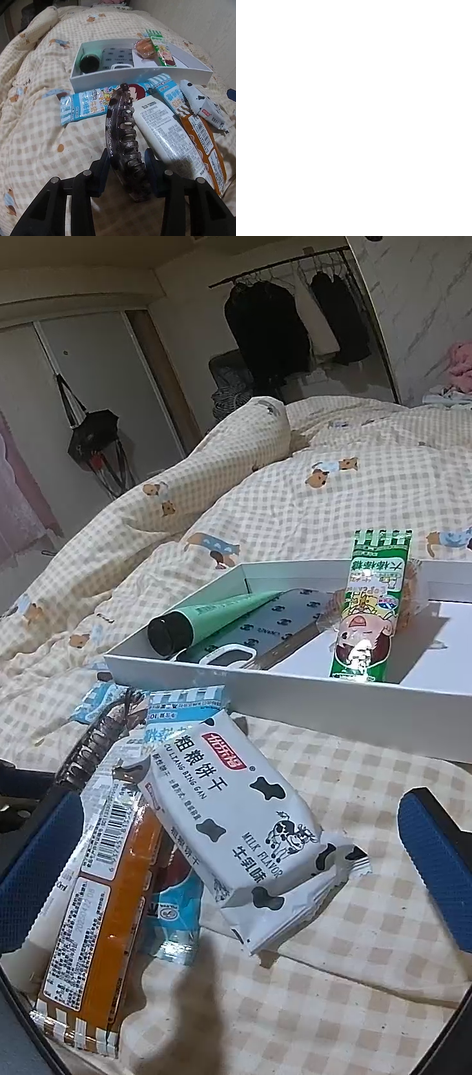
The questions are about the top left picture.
| the hair clip @ (123, 130) physical width (cm) | 3.0 |
| the hair clip @ (123, 130) depth estimate (cm) | 10.4 |
